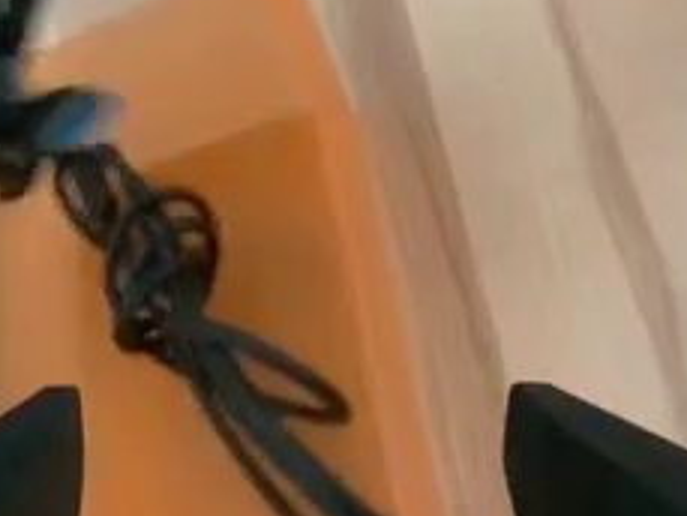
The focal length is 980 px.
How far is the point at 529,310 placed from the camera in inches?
10.79

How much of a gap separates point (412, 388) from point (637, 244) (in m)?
0.07

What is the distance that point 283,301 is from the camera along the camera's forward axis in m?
0.30

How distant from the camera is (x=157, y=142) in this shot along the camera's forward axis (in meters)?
0.32

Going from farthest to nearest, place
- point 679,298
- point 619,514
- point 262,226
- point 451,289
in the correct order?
point 262,226
point 451,289
point 679,298
point 619,514

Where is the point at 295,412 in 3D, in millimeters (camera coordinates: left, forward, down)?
(15, 280, 44)

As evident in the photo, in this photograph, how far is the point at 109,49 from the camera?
11.44 inches

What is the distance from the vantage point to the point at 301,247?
0.30 metres

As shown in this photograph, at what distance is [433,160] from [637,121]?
0.188 feet

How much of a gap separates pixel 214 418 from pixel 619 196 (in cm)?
12.7

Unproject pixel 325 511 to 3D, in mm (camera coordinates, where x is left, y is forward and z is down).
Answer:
(5, 248, 64)

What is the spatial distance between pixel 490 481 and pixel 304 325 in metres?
0.07

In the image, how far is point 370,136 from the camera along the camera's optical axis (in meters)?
0.31

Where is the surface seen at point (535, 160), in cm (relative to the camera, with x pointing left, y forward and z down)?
(-5.3, 28.9, -2.8)

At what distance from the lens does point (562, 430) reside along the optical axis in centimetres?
9.6

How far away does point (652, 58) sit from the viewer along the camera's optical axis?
28.9 cm

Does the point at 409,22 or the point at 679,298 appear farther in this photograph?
the point at 409,22

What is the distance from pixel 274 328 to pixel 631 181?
0.11 m

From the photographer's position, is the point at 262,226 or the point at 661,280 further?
the point at 262,226

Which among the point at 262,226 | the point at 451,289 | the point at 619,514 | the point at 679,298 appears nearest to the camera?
the point at 619,514

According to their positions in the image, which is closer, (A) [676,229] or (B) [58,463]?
(B) [58,463]

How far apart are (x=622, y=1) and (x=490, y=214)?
74 mm

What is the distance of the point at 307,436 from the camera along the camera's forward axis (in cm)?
28.1
